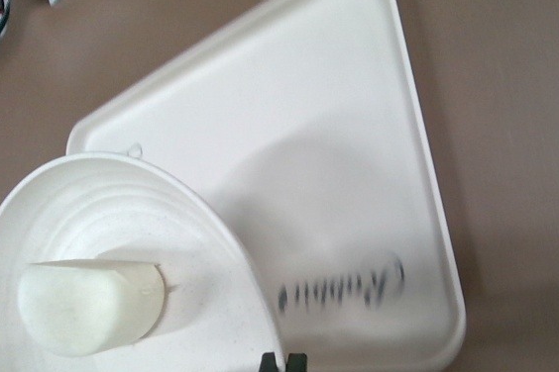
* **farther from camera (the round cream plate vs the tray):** the tray
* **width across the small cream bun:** 4.2 cm
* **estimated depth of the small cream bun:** 16.4 cm
